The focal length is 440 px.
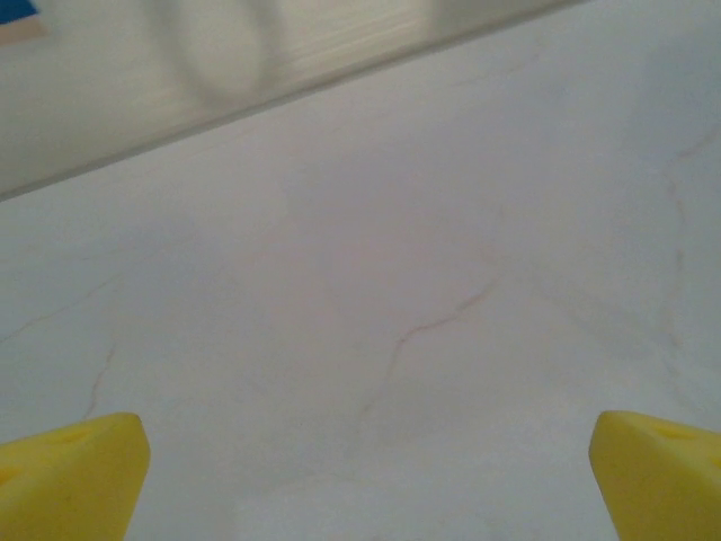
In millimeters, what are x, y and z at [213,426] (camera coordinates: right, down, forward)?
(-91, 97, 273)

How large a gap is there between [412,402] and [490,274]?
0.103m

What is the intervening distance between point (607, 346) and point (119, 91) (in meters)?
0.479

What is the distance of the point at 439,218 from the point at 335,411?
0.162 m

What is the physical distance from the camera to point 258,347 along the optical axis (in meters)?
0.299

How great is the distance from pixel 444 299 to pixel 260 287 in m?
0.134

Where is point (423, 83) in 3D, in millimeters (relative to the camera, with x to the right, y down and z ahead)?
(61, -183, 436)

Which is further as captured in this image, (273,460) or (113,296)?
(113,296)

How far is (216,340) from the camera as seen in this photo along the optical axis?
0.308m

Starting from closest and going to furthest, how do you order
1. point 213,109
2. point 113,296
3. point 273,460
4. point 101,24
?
point 273,460
point 113,296
point 101,24
point 213,109

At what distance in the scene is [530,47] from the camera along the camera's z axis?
0.439 m

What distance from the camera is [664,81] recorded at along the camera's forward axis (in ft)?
1.248

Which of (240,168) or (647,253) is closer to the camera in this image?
(647,253)

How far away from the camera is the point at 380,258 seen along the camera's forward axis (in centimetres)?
32.4

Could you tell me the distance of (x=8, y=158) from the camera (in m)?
0.455

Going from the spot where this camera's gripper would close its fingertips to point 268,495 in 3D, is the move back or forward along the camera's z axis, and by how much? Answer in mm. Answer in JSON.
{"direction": "forward", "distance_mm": 151}

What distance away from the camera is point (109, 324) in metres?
0.333

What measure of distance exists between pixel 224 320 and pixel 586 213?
0.270 metres

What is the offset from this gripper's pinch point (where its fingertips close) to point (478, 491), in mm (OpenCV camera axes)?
(59, 81, 135)

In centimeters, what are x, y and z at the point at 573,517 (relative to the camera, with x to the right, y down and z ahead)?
(10.5, 12.2, 21.5)

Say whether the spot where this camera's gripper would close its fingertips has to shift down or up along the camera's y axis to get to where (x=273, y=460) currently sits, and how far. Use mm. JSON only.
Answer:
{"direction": "down", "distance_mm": 75}

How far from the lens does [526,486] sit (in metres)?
0.227

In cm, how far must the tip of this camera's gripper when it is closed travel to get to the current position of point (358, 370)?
18.7

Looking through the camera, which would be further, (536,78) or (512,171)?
(536,78)

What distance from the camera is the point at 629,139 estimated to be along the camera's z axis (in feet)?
1.148

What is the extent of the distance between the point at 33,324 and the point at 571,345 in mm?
393

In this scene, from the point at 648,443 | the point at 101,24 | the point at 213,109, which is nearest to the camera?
the point at 648,443
